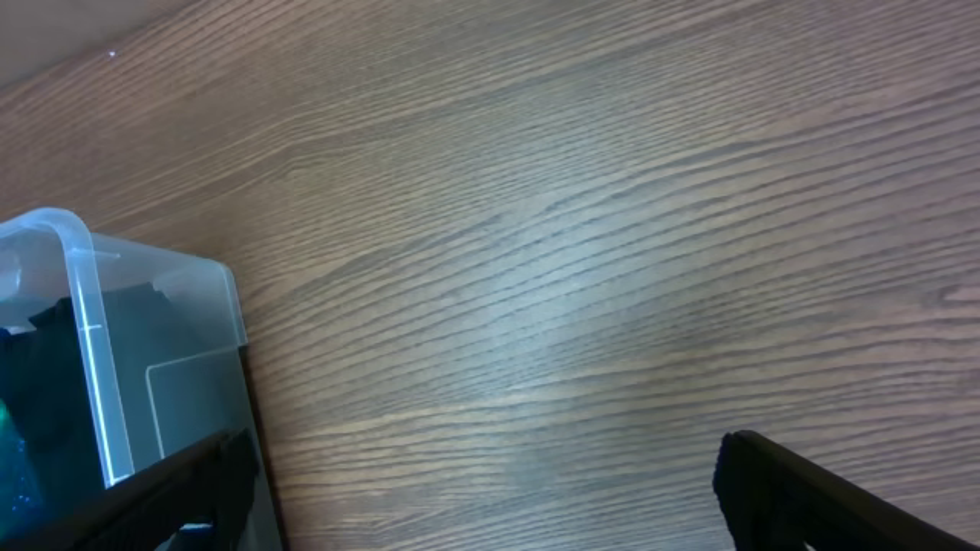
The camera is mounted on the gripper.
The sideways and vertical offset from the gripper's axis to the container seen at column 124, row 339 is 21 centimeters to the left and 8 centimeters down.
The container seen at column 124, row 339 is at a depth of 28 centimeters.
